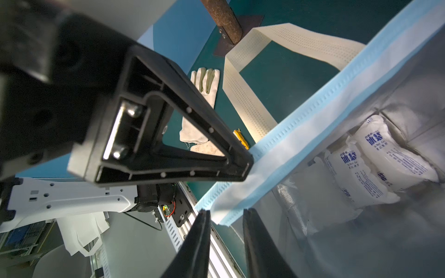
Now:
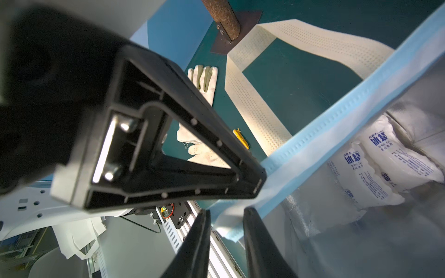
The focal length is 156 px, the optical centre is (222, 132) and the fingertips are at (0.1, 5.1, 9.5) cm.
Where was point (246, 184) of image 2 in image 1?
[236, 167]
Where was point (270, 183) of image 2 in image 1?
[258, 169]
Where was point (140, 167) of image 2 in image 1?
[143, 150]
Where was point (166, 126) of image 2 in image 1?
[166, 117]
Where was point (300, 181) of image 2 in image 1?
[286, 170]
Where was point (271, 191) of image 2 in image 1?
[260, 178]
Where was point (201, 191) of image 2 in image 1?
[196, 173]
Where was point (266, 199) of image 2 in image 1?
[256, 185]
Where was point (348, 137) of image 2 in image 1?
[331, 128]
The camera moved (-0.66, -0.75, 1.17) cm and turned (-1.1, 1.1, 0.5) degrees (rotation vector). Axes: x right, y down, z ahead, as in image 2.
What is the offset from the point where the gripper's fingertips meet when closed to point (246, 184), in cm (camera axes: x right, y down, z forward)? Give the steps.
Same point in image 1: (236, 167)
Lens distortion: small
Without the rotation = (236, 167) rotated by (1.1, -1.1, -0.5) degrees = (233, 164)
Disparity in y = 164 - 184 = -20 px
Pixels from centre = 164 - 132 = 32 px
Depth = (focal length * move down - pixels from centre * move ahead) / disparity = (156 * (-0.75) - 32 * 1.17) / (-20) = (-117 - 37.44) / (-20) = -154.44 / (-20) = 7.7 cm
Right of the camera ~ 1.2 cm
Down from the camera ~ 2.4 cm
Offset = (right, down, depth) - fingertips = (1.2, 2.4, 7.7) - (0.1, 5.1, 9.5) = (1.1, -2.7, -1.8) cm
If I closed now, would that point be between the fingertips? no
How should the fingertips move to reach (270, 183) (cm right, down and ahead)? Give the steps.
Same point in image 1: (258, 169)
Lens distortion: small
Without the rotation = (258, 169) rotated by (1.1, -1.1, -0.5) degrees = (255, 165)
Disparity in y = 165 - 183 = -18 px
Pixels from centre = 165 - 132 = 33 px
Depth = (focal length * move down - pixels from centre * move ahead) / disparity = (156 * (-0.75) - 33 * 1.17) / (-18) = (-117 - 38.61) / (-18) = -155.61 / (-18) = 8.6 cm
Right of the camera = (x - centre x) * depth / focal length = (270 - 222) * 8.6 / 156 = 2.6 cm
Down from the camera = (y - centre y) * depth / focal length = (183 - 132) * 8.6 / 156 = 2.8 cm
Offset = (right, down, depth) - fingertips = (2.6, 2.8, 8.6) - (0.1, 5.1, 9.5) = (2.5, -2.3, -0.9) cm
If I closed now, would that point be between the fingertips? no
